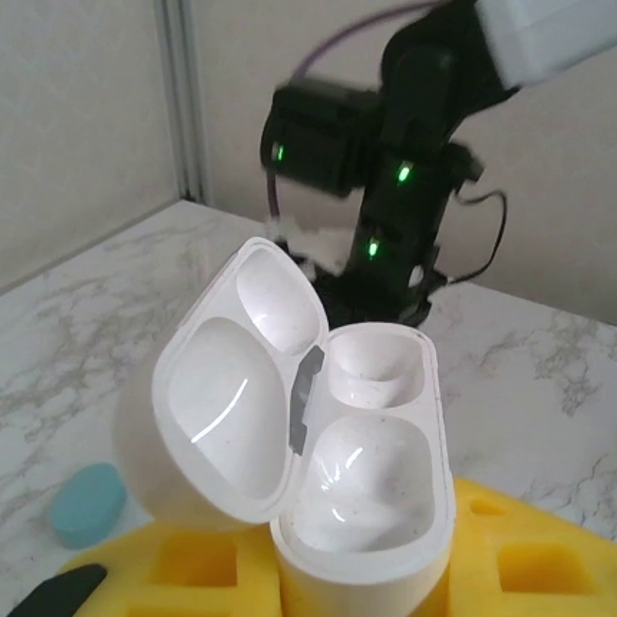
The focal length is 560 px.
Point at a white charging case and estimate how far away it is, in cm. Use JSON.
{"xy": [257, 416], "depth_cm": 7.4}
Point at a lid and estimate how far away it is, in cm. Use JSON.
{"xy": [238, 363], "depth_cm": 7.7}
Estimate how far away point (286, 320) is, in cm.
9.3
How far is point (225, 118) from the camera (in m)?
0.84
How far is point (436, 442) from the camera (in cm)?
7.5
